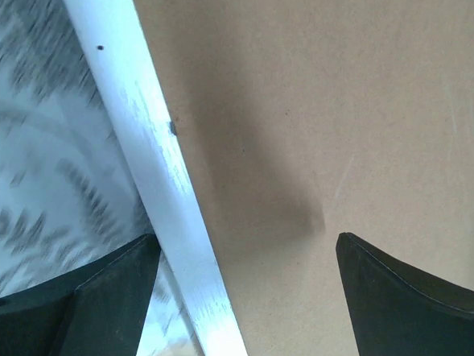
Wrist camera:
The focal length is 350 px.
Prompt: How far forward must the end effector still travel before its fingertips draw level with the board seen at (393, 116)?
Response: 6.8 centimetres more.

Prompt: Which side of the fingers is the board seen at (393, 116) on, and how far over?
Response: About 7.7 centimetres to the right.

